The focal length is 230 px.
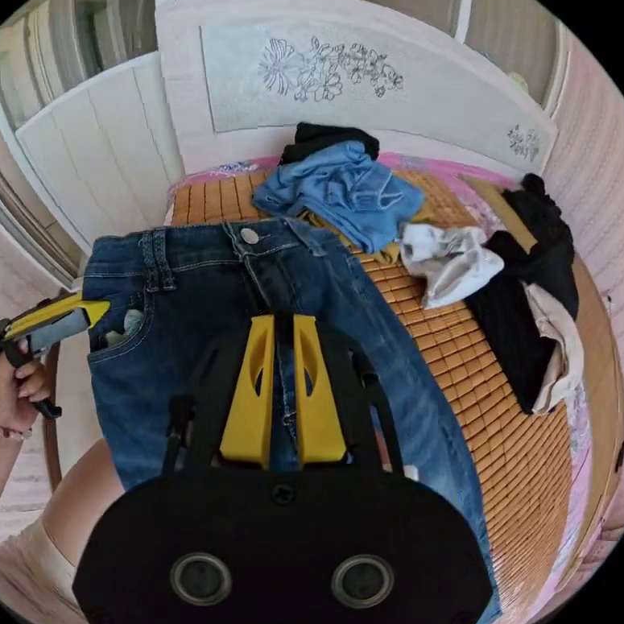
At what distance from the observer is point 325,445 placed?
0.06 metres

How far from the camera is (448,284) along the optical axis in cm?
37.3

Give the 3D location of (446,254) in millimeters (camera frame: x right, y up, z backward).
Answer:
(286, 121, -426)

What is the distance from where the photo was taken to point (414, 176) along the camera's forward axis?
0.63 meters

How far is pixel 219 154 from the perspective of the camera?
0.55 metres

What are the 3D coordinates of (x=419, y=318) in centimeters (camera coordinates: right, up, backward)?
(20.0, -1.1, -39.5)

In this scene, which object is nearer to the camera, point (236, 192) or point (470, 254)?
point (470, 254)

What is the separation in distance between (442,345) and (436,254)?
0.623ft

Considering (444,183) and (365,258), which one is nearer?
(365,258)

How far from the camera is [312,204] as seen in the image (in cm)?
40.0

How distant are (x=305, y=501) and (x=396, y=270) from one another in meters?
0.45

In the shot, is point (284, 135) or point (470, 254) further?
point (284, 135)

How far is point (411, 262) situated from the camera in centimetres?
43.1

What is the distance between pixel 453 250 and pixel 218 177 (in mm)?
649

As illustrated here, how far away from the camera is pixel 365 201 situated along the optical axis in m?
0.38

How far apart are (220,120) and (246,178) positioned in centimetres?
19.4

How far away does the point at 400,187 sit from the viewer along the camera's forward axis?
464 mm

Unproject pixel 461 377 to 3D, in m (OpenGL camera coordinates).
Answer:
(0.271, -0.113, -0.348)

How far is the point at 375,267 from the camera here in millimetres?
440

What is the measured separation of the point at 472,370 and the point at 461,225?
1.331 ft

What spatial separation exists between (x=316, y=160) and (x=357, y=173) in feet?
0.30
